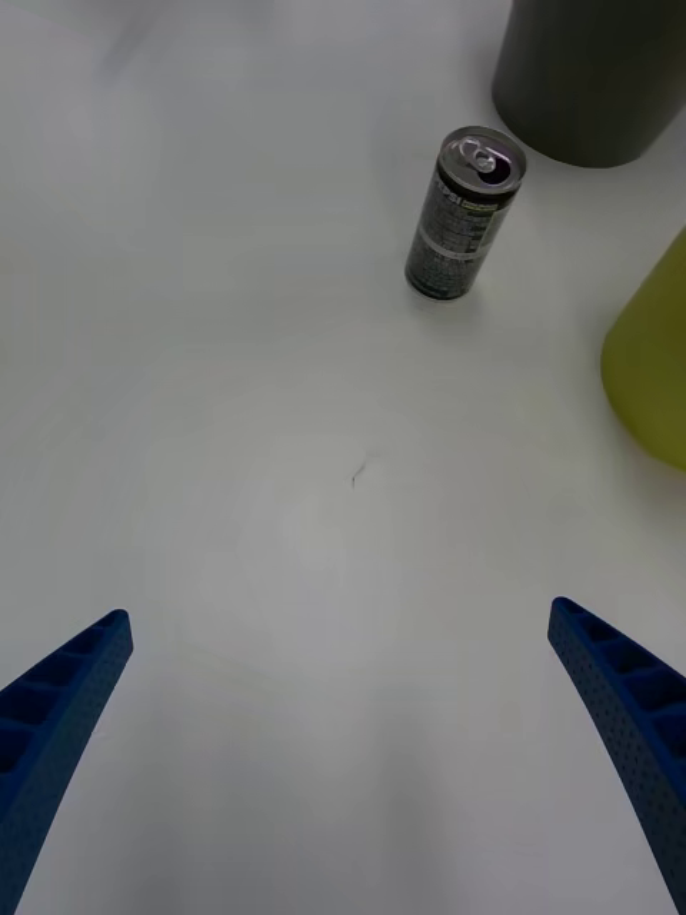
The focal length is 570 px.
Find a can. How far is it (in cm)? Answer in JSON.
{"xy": [472, 182], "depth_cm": 31.7}
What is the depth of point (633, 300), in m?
0.377
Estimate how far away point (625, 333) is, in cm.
37.7
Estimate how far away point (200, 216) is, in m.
0.403
